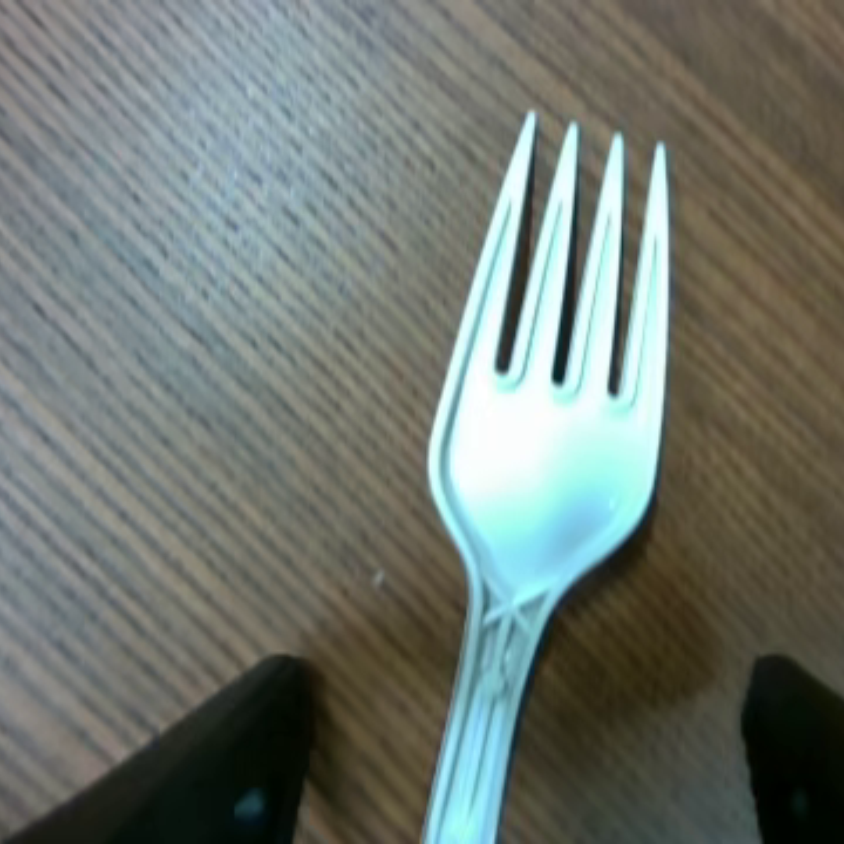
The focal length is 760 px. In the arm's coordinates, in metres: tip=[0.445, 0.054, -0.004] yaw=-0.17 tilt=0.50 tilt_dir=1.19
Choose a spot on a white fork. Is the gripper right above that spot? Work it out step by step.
White fork: at (542, 441)
Where the gripper would land: (525, 683)
Offset right in the picture: about 0.001 m
Offset up in the picture: about 0.032 m
Picture right, in the arm's axes = (cos(yaw), sin(yaw)) = (cos(-0.17), sin(-0.17)) = (0.986, -0.169)
Picture up, in the arm's axes = (-sin(yaw), cos(yaw)) = (0.169, 0.986)
Move = offset right * picture right + offset up * picture up = 0.001 * (0.986, -0.169) + 0.032 * (0.169, 0.986) = (0.006, 0.031) m
Target = tip + move = (0.445, 0.054) + (0.006, 0.031) = (0.451, 0.085) m
Distance to move = sqrt(0.006^2 + 0.031^2) = 0.032 m
Lined up (within 0.02 m)? 0.032 >= 0.02, so no
